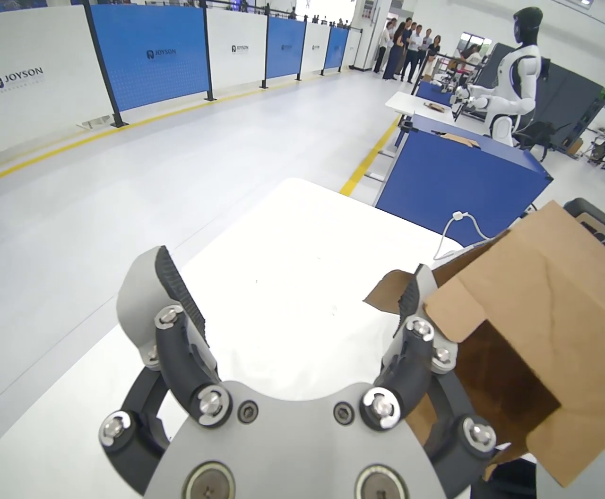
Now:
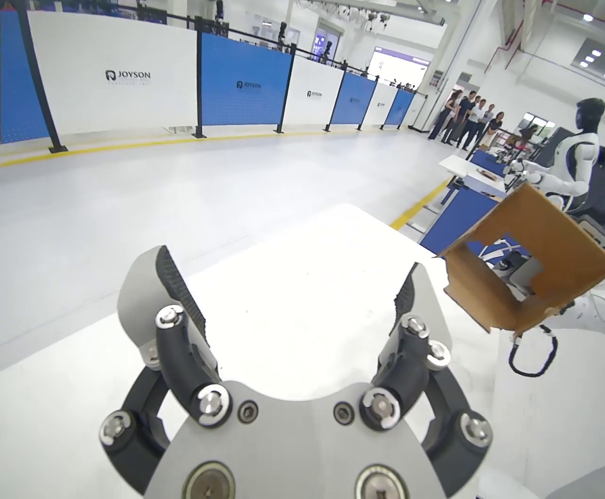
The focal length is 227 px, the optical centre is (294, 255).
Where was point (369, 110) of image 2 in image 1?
[304, 55]
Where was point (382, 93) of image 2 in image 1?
[314, 34]
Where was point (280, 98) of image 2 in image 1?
[202, 60]
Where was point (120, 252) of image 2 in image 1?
[64, 284]
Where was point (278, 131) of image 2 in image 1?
[209, 99]
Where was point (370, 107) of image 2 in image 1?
[305, 52]
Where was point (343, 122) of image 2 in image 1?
[280, 74]
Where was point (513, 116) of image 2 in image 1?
[450, 38]
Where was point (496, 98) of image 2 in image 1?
[431, 21]
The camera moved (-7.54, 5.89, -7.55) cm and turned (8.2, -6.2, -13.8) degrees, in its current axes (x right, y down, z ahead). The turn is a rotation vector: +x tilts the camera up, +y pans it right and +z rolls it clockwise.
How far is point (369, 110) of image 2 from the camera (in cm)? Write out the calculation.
Same point in image 1: (304, 55)
Lens distortion: too large to triangulate
Depth by eye ≈ 510.6 cm
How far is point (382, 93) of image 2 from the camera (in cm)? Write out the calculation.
Same point in image 1: (314, 34)
Lens distortion: too large to triangulate
Depth by eye ≈ 504.3 cm
